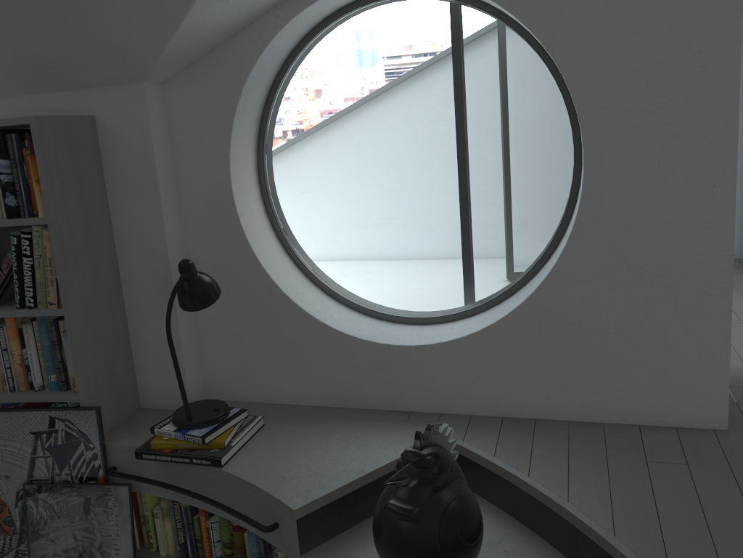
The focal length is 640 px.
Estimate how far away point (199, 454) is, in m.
2.639
